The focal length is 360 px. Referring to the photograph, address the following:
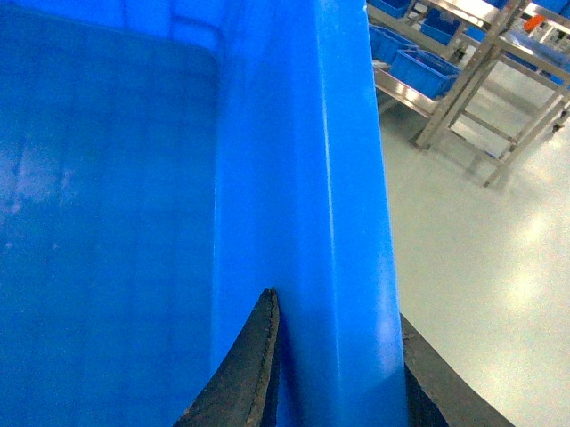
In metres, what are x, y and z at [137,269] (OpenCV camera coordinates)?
(-0.090, 0.029, 0.206)

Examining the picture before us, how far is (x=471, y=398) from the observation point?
0.061 metres

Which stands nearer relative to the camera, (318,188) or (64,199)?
(318,188)

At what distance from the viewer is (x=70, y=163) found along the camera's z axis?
0.211 metres

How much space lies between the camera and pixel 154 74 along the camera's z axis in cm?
23.9

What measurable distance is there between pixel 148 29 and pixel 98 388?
0.742 ft

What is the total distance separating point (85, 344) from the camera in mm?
189

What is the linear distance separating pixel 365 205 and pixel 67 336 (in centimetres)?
18.7

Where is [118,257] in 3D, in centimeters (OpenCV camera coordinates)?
(-10.0, 2.2, 20.5)

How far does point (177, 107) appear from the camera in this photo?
239 millimetres

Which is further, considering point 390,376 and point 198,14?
point 198,14

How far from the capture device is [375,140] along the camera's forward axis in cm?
8.1

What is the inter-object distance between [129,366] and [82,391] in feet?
0.080

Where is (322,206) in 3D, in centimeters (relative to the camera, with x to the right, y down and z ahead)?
(0.7, -0.3, 7.6)

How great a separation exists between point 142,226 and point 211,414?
171 millimetres

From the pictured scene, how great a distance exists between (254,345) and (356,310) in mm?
22

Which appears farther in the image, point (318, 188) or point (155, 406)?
point (155, 406)

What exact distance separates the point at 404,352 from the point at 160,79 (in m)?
0.236

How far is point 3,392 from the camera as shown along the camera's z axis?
174 millimetres

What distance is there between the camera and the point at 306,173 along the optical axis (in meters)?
0.084

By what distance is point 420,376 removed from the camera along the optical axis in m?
0.065
